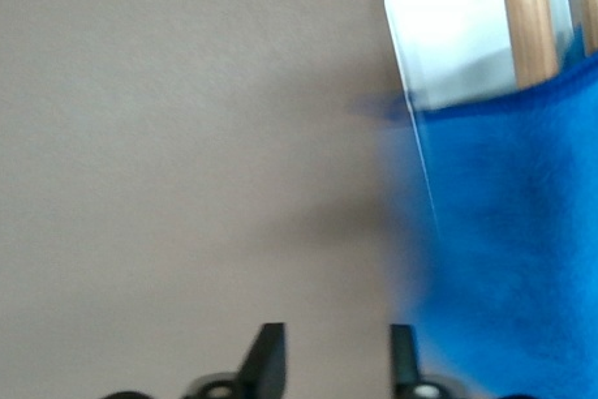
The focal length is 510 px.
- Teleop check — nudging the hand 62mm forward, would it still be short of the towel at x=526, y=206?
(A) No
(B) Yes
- A
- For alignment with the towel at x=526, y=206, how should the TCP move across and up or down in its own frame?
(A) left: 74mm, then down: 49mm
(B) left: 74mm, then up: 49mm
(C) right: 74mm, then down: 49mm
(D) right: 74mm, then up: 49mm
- D
